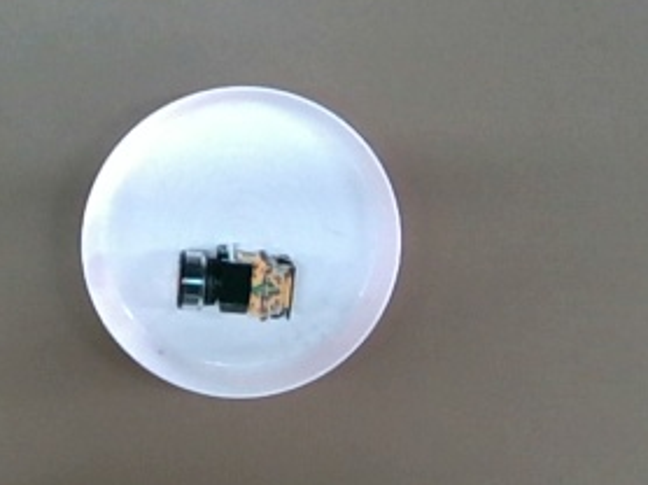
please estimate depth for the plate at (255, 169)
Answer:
Around 52.6cm
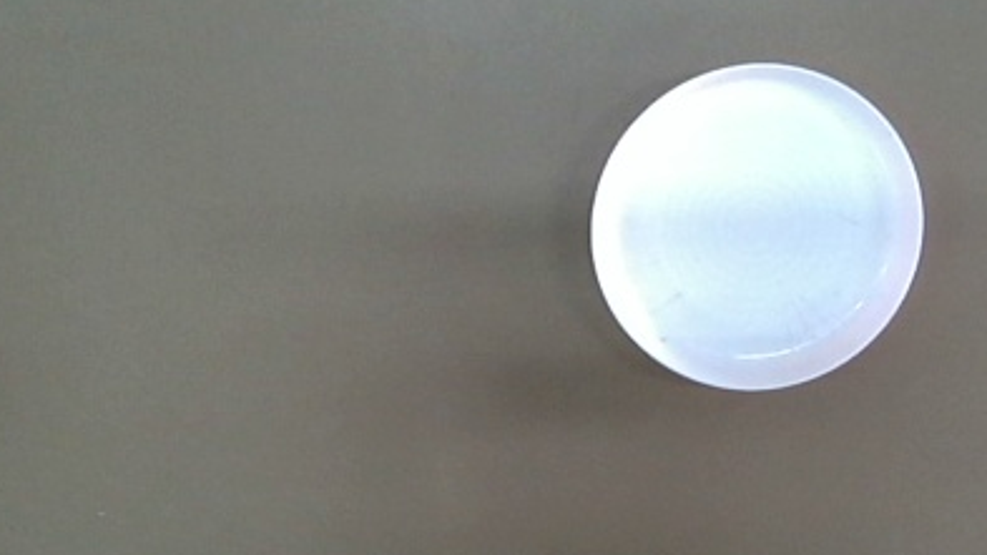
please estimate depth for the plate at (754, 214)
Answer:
Around 55.3cm
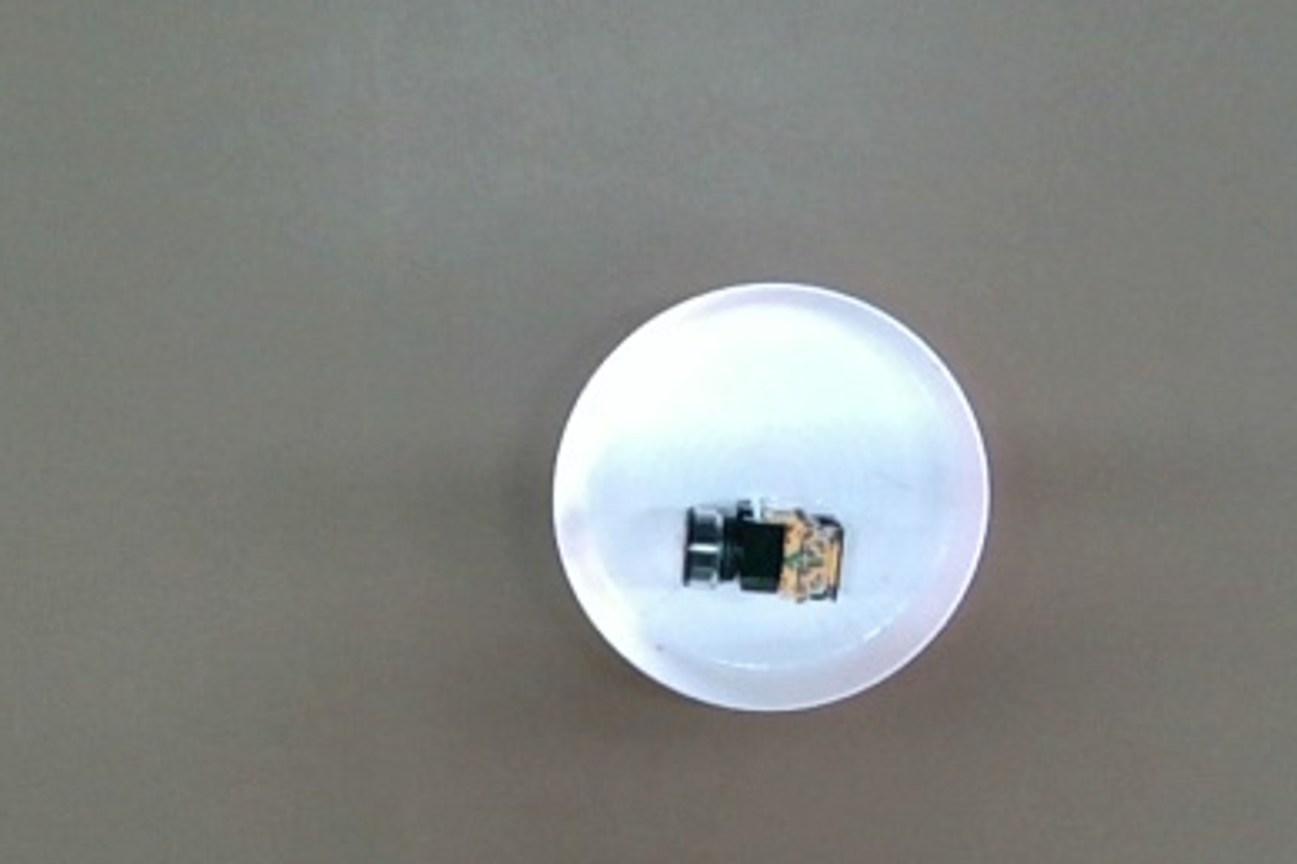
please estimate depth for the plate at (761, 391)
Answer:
Around 55.3cm
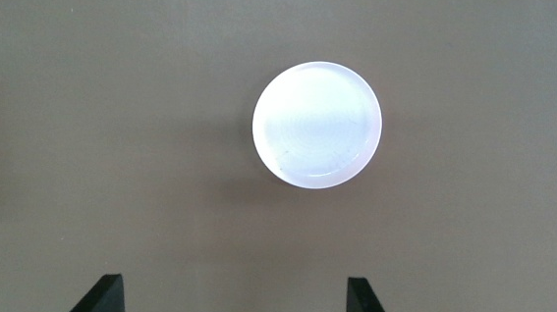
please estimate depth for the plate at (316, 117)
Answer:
Around 55.4cm
